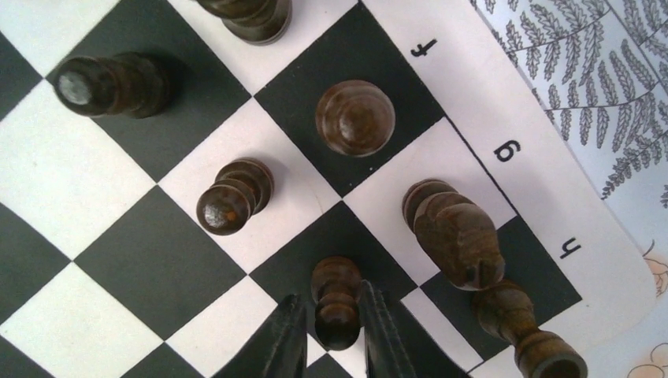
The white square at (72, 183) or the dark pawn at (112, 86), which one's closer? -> the dark pawn
